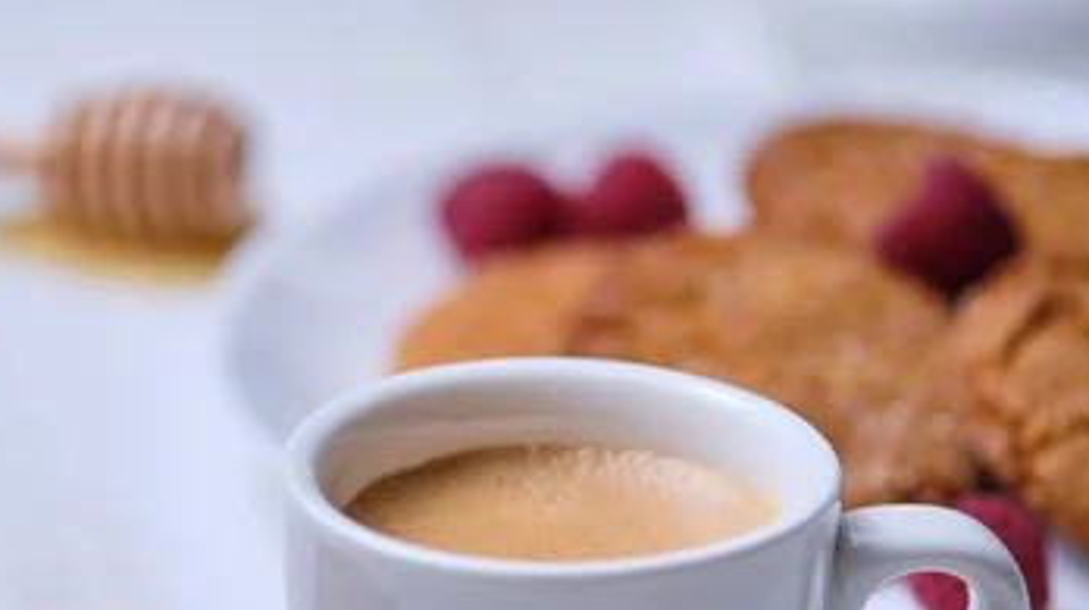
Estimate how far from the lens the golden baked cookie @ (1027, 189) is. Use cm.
about 60.5 centimetres
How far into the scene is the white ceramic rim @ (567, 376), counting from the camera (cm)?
about 43.8 centimetres
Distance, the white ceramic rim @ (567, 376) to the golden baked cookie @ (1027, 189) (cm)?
about 19.0 centimetres
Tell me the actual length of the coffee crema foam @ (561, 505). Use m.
about 0.049 metres
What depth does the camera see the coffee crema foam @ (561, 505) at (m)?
about 0.426 metres
